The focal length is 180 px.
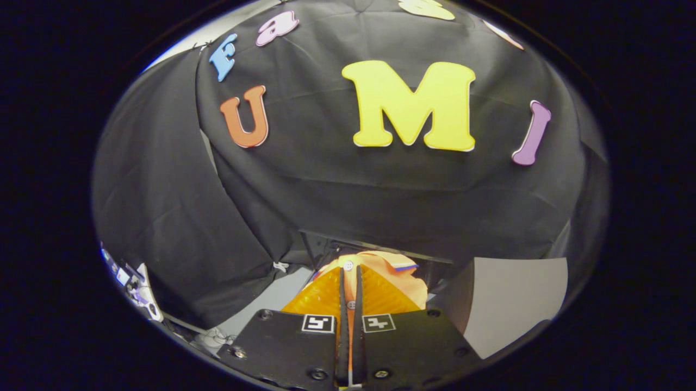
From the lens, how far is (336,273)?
12.7 centimetres

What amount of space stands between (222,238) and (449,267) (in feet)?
4.03

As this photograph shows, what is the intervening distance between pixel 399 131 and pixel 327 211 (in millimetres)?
528

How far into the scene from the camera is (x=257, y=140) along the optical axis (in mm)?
676

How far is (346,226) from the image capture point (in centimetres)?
83.9

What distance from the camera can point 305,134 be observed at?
23.08 inches

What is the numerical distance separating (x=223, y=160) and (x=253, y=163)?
0.888ft

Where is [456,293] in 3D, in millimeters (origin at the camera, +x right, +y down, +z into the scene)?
(228, 243, 276)

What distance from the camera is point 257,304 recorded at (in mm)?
1040

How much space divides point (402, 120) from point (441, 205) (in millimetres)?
378

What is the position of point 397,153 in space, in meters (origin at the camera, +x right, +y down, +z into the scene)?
(0.141, -0.159, 0.527)

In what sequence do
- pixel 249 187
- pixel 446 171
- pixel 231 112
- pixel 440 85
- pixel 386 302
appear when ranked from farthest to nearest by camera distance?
pixel 249 187 > pixel 231 112 > pixel 446 171 > pixel 440 85 > pixel 386 302

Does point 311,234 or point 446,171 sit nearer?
point 311,234

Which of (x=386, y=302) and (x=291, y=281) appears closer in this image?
(x=386, y=302)

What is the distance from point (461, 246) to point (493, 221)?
0.718 feet

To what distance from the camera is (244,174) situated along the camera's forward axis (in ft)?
2.69

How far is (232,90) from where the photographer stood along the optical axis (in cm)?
52.2

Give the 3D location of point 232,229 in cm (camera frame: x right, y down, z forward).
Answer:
(-80.2, 24.3, 94.2)

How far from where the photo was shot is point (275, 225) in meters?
1.11

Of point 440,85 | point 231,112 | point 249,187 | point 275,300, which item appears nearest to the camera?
point 440,85

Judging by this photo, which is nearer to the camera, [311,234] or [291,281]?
[311,234]

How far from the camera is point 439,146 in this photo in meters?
0.46

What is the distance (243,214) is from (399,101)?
1127mm
